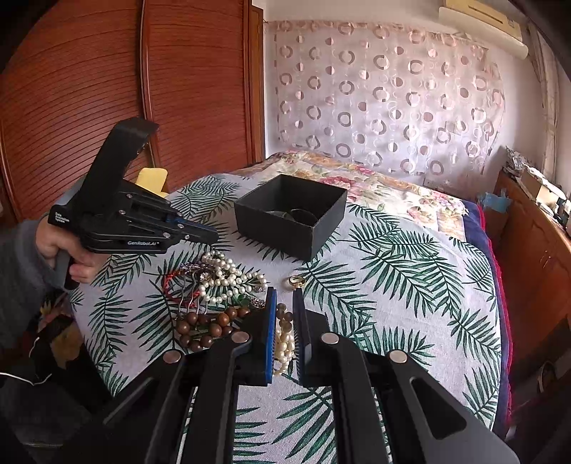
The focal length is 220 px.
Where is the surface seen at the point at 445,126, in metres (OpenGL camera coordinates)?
(1.414, 1.005, -1.340)

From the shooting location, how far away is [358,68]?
1450mm

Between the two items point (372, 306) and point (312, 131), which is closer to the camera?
point (372, 306)

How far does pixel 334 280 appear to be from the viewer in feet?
0.874

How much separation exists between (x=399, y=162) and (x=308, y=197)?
188.1 cm

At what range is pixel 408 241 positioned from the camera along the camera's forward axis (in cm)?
32.3

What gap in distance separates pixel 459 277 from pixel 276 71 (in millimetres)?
2447

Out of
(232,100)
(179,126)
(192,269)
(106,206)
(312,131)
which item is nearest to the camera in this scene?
(106,206)

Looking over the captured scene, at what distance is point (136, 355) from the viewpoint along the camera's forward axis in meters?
0.177

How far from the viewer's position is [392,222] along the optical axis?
36.5 centimetres

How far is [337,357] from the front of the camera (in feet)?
0.231

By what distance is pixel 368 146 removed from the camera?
1.862m

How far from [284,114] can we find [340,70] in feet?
2.586

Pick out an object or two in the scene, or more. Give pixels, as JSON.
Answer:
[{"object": "bead strand", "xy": [284, 337]}]

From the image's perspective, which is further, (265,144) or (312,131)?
(265,144)

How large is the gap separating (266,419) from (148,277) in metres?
0.244

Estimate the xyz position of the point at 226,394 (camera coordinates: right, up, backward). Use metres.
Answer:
(-0.018, -0.047, -0.054)

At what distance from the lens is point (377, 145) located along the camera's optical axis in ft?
5.935
